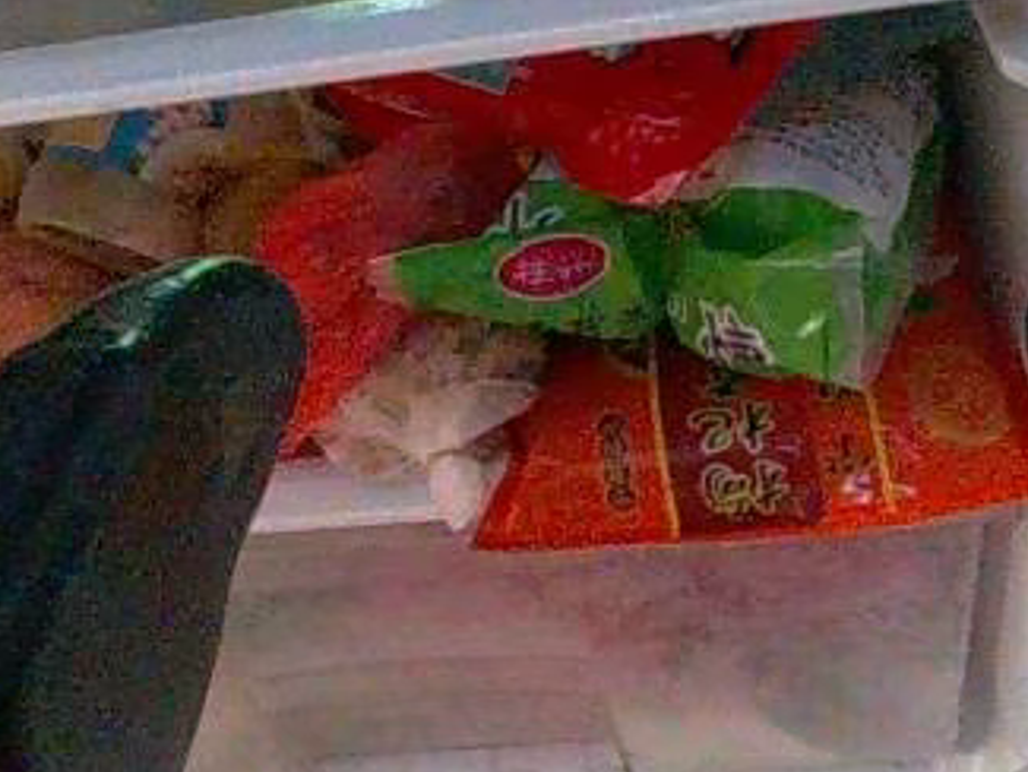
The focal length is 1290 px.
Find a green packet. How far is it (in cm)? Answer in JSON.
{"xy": [567, 261], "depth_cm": 44.9}
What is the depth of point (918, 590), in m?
0.547
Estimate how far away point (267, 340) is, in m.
0.096
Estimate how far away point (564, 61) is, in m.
0.454
